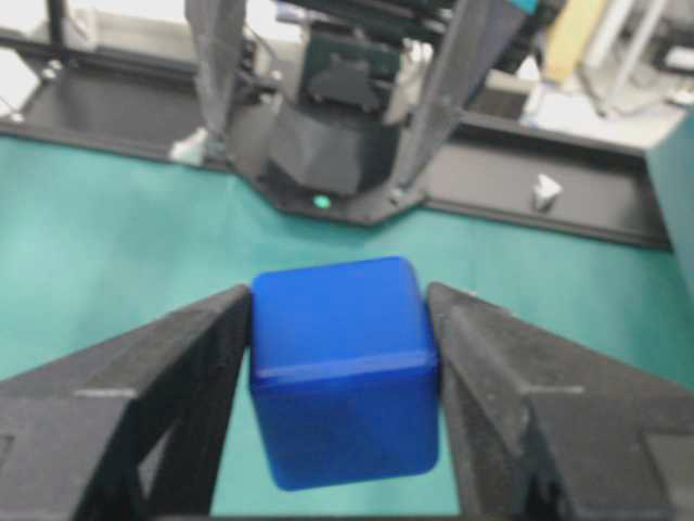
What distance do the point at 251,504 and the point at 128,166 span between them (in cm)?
33.3

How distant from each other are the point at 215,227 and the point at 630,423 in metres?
0.55

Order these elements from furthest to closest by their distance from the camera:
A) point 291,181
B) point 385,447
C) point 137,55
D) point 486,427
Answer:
1. point 137,55
2. point 291,181
3. point 385,447
4. point 486,427

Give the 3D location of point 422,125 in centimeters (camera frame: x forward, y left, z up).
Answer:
(25.1, -2.9, 5.2)

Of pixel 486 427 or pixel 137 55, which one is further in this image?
pixel 137 55

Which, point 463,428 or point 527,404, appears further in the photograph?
point 463,428

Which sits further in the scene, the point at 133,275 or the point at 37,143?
the point at 37,143

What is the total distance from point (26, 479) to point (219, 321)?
0.05 m

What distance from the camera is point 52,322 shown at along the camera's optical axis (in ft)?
1.69

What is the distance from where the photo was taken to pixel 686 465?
7.9 centimetres

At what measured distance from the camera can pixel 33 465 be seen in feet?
0.26

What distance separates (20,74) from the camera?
701 mm

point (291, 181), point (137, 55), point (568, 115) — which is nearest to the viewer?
point (291, 181)

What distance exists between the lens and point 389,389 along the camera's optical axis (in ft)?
0.45

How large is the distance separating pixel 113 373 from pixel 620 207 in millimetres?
698

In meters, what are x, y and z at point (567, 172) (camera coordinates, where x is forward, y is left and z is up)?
(0.737, -0.235, 0.103)

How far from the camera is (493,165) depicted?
2.363 feet

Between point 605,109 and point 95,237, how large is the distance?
4.090 feet

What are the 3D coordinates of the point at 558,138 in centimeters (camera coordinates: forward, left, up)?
(74.3, -22.8, 14.0)

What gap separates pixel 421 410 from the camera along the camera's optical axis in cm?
14.1

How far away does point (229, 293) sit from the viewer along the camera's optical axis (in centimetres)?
14.3

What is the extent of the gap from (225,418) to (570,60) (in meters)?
1.73

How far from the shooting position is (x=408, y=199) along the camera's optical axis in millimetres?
644
